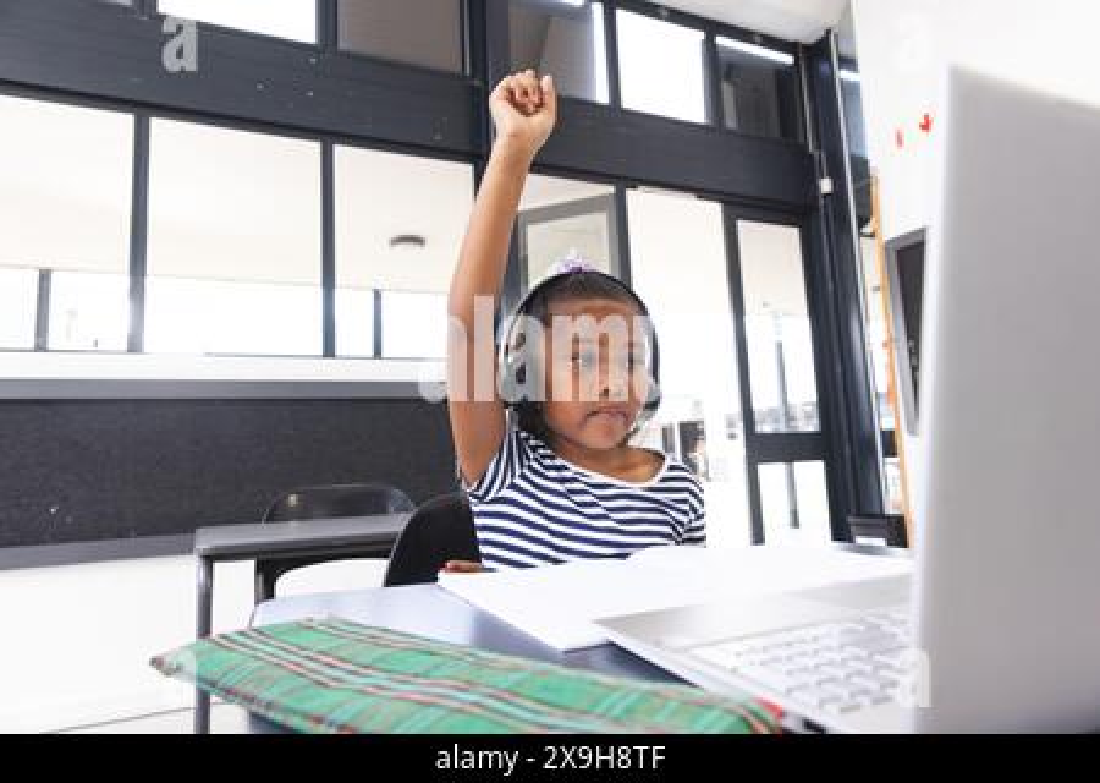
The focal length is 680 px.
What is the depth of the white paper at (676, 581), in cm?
56.5
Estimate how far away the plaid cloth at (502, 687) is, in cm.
30.8
